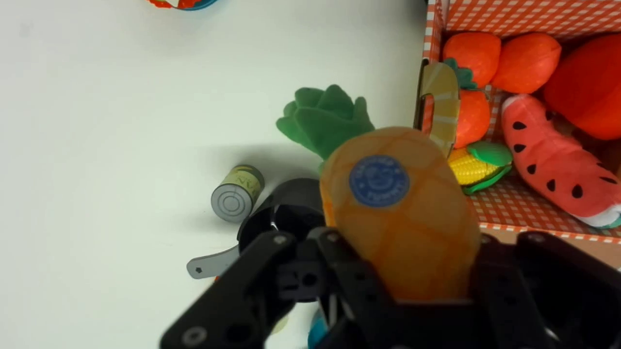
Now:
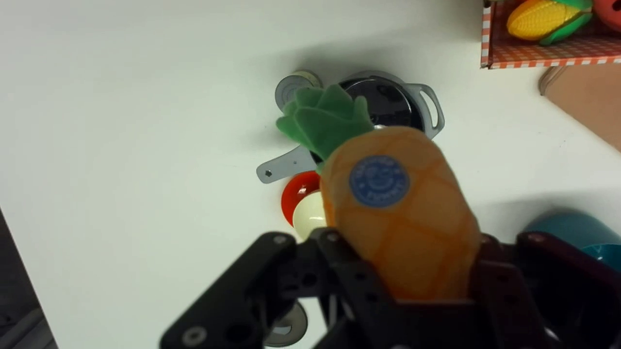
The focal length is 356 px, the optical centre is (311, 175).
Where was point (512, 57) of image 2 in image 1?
hidden
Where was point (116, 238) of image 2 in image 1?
[35, 298]
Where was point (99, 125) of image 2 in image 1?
[25, 189]
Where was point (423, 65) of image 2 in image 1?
hidden
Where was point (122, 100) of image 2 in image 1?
[53, 168]
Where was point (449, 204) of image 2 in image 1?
on the gripper
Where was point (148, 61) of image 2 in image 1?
[85, 135]
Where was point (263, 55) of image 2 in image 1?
[207, 146]
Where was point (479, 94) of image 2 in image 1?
hidden
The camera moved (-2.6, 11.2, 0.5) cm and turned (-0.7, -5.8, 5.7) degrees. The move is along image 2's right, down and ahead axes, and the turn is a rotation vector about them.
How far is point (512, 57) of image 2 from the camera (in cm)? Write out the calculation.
Match in image 1: hidden, so can't triangulate
Estimated depth ≈ 29.6 cm
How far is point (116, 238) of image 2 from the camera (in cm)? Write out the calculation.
Match in image 1: (35, 298)
Lens distortion: small
With the camera's turn undone = (35, 298) rotated by (0.7, 5.8, -5.7) degrees = (102, 308)
Parallax in y = 308 − 238 = 70 px
Pixels from centre = 308 − 175 = 133 px
Depth = (focal length × move down − pixels from centre × move ahead) / parallax = (356 × 11.2 − 133 × 0.5) / 70 = (3987.2 − 66.5) / 70 = 3920.7 / 70 = 56.0 cm
